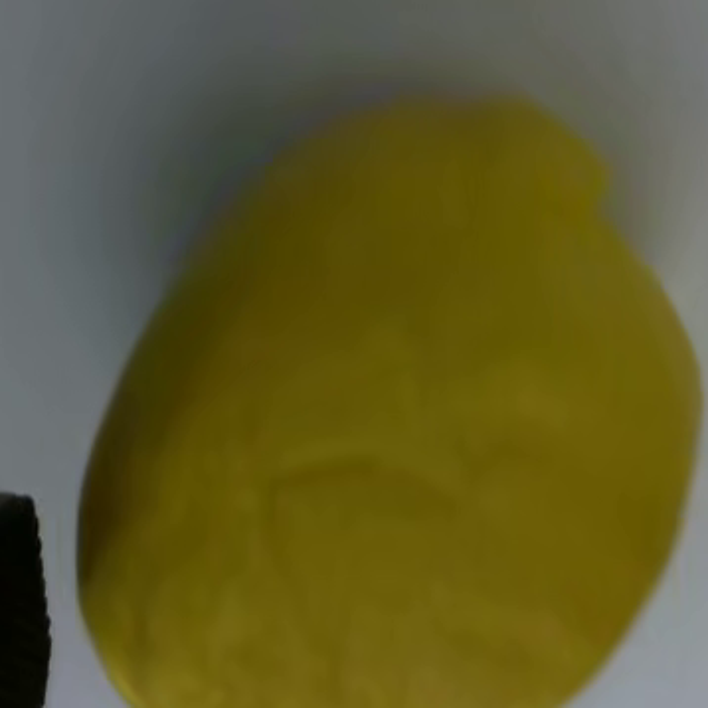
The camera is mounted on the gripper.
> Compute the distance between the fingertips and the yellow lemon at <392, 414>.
13 mm
